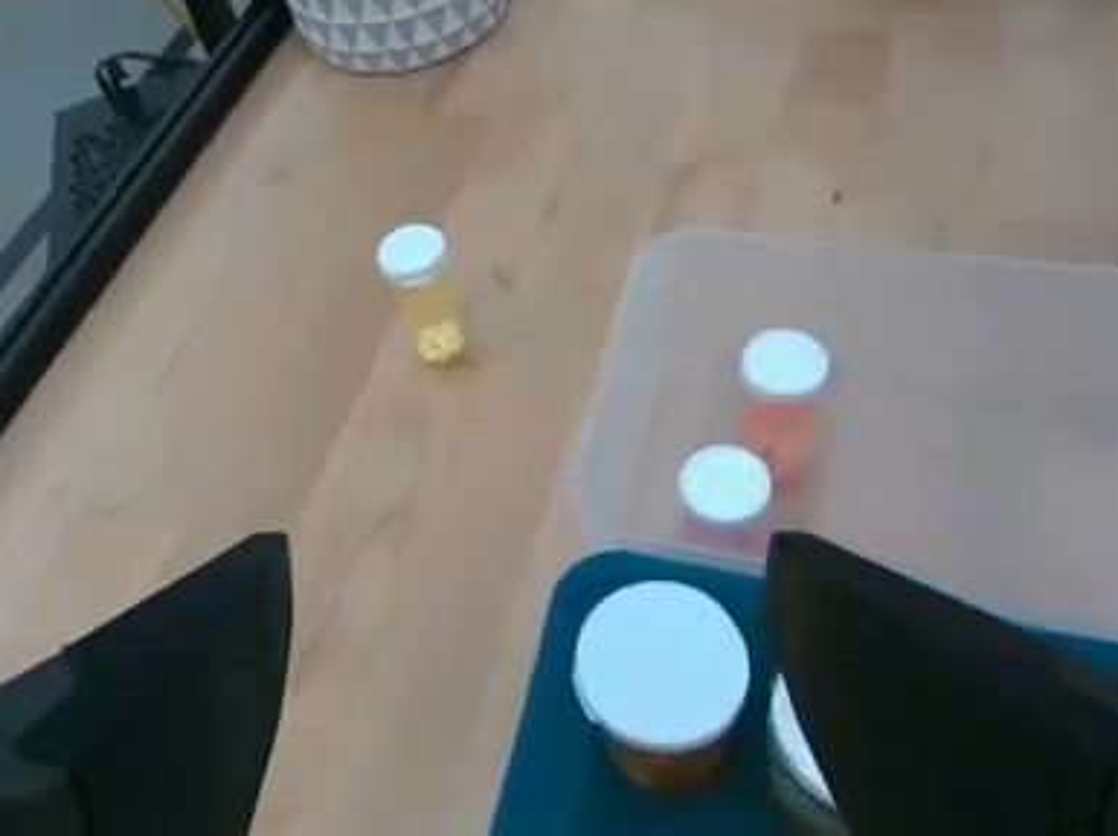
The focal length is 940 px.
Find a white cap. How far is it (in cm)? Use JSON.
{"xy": [663, 657], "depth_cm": 24.5}
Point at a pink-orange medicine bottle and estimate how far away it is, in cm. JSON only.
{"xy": [785, 358], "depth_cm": 29.7}
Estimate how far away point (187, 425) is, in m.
0.411
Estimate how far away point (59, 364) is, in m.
0.449
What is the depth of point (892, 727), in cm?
8.2
